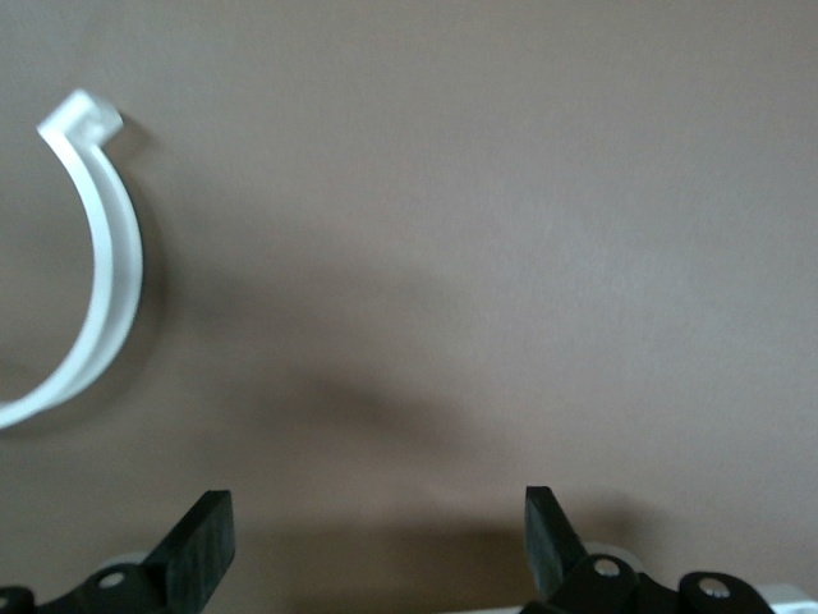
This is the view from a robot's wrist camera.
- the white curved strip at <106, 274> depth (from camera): 21.0 centimetres
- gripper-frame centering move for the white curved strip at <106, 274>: left by 12.0 centimetres, up by 7.4 centimetres
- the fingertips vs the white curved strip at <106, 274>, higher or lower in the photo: lower
